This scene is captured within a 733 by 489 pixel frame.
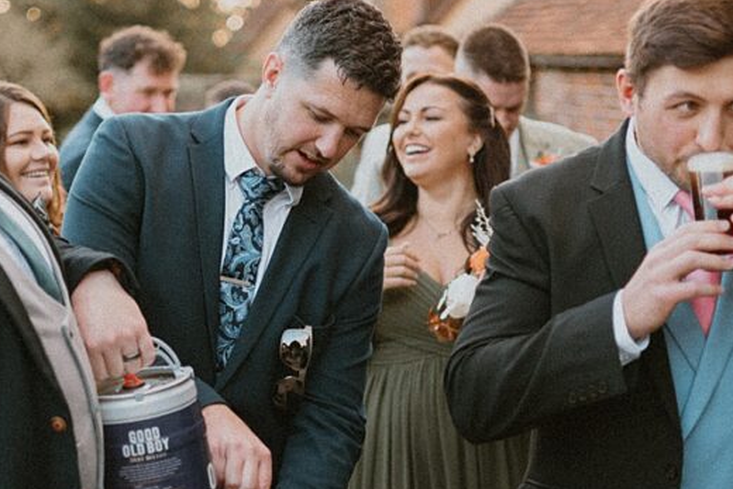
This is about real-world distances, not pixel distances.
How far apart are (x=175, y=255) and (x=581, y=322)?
3.05 ft

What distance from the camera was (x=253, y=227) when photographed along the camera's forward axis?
9.88 feet

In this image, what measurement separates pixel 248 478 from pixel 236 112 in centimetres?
89

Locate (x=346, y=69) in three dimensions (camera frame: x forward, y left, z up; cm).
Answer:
(285, 5, 38)

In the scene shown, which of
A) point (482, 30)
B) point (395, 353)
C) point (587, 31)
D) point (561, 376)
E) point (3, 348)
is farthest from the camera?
point (587, 31)

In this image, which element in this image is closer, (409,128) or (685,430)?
(685,430)

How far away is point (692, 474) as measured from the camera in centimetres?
267

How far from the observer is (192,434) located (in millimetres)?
2450

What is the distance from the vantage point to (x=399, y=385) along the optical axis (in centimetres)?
461

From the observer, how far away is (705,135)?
2.64m

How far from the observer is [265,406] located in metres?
3.00

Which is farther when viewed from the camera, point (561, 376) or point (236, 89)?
point (236, 89)

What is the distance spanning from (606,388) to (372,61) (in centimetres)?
88

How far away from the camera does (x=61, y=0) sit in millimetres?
30617

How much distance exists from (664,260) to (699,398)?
399mm

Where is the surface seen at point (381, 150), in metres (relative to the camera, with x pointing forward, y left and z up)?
(6.18, -0.07, 0.44)

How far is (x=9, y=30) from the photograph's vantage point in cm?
2818

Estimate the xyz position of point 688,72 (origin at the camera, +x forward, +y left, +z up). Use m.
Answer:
(2.63, -0.62, 0.33)

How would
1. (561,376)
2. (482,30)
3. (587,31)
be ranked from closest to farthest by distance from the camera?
(561,376)
(482,30)
(587,31)

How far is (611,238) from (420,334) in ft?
6.52

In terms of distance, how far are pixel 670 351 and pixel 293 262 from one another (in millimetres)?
837

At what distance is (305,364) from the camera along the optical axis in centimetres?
298

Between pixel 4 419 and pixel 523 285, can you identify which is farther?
pixel 523 285
